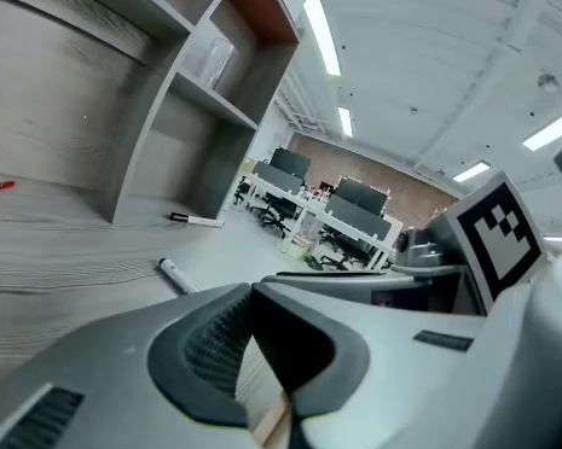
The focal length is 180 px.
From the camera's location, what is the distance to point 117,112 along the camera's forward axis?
21.2 centimetres

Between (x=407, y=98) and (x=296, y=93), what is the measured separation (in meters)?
2.088

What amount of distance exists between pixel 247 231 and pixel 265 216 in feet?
3.135

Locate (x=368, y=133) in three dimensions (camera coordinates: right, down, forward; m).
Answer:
(2.131, -2.061, 3.839)

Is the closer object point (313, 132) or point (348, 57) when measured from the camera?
point (348, 57)

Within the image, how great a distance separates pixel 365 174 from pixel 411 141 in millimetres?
1369

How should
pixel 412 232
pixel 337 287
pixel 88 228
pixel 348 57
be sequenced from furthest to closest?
pixel 348 57 → pixel 88 228 → pixel 412 232 → pixel 337 287

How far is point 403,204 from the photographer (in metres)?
4.150

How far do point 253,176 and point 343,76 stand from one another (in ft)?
7.161

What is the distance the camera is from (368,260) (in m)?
2.538

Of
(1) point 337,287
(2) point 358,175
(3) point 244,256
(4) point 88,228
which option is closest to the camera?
(1) point 337,287

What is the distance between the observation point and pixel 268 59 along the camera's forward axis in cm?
36.7

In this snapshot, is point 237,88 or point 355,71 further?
point 355,71

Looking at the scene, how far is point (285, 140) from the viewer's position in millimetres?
4939

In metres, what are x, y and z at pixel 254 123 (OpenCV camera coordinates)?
(-0.057, -0.232, 0.374)

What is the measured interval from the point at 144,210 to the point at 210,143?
0.833 feet

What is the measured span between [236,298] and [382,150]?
517.5 cm

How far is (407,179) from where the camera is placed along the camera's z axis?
13.304ft

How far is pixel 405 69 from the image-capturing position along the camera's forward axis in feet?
5.203

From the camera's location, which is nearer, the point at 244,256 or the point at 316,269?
the point at 244,256

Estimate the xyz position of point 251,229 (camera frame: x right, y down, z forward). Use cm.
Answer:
(-43.6, 8.8, 275.6)

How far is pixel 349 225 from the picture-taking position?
2.186 m

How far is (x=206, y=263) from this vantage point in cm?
29.3
